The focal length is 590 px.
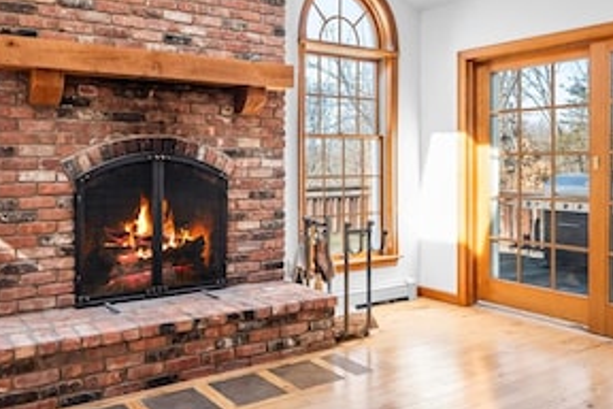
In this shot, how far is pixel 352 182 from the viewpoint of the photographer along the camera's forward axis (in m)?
5.02

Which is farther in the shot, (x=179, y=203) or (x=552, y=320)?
(x=552, y=320)

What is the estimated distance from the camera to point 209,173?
390 centimetres

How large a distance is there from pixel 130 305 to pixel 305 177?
1729mm

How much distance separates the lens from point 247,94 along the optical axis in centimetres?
388

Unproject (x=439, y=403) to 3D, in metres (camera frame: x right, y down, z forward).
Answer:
(0.61, 0.97, 3.18)

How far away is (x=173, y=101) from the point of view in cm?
371

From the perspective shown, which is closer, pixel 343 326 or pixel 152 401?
pixel 152 401

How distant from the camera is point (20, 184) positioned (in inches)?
123

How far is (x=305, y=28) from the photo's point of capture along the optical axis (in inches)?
178

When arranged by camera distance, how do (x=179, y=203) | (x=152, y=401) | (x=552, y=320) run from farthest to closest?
(x=552, y=320)
(x=179, y=203)
(x=152, y=401)

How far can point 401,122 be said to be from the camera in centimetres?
524

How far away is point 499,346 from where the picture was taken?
418 cm

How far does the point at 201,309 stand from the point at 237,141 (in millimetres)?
1221

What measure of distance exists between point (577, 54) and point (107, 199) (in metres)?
3.41

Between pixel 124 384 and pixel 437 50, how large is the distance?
3.72m

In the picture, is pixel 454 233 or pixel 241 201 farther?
pixel 454 233

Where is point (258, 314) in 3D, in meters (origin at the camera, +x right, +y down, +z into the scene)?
(-0.31, 0.64, 3.57)

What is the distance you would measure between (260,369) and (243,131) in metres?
1.58

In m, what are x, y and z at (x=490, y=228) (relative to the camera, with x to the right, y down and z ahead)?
(1.41, 0.17, 5.14)

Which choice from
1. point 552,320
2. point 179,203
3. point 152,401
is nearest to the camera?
point 152,401

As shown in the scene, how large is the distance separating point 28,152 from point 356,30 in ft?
9.54

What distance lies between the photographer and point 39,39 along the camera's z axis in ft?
9.41
